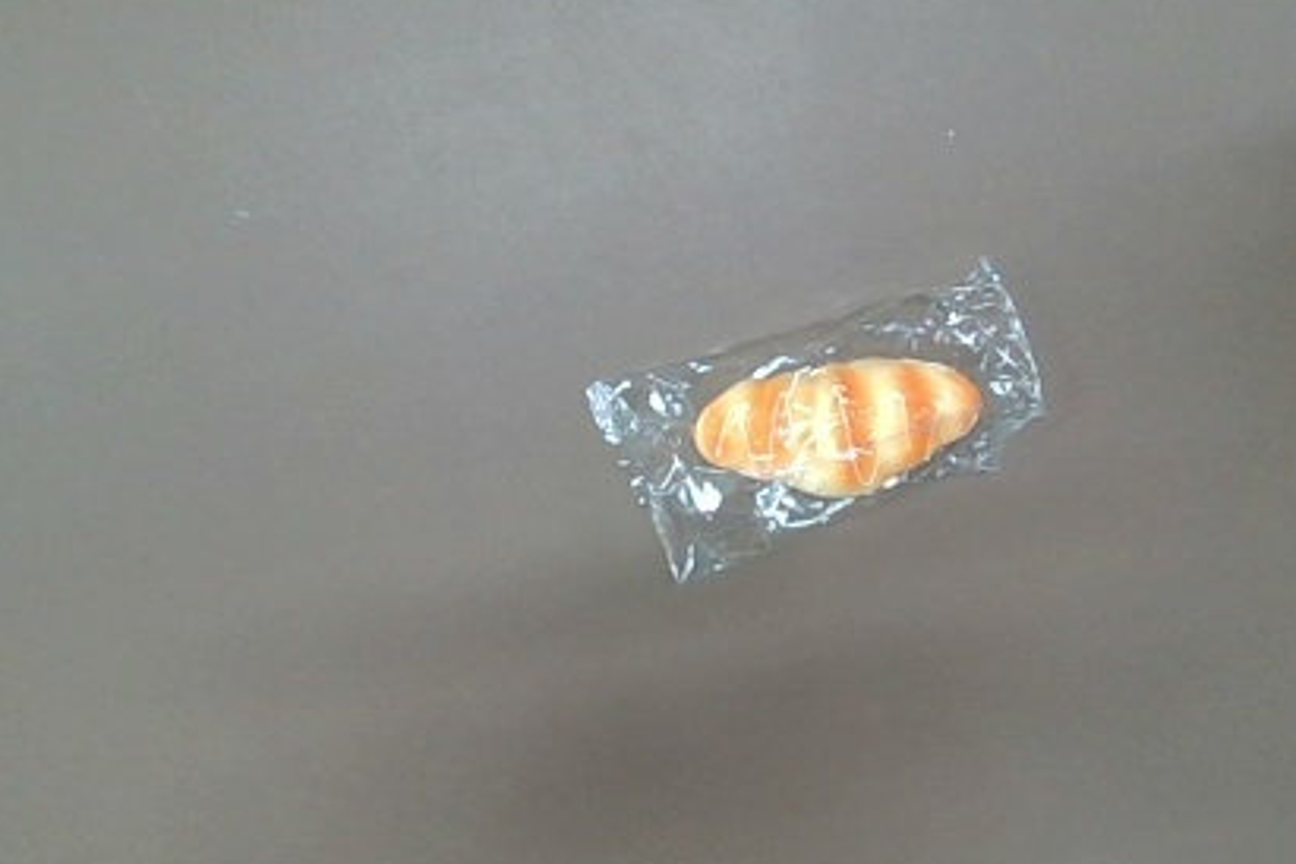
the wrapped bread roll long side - 137 millimetres
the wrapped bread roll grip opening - 65 millimetres
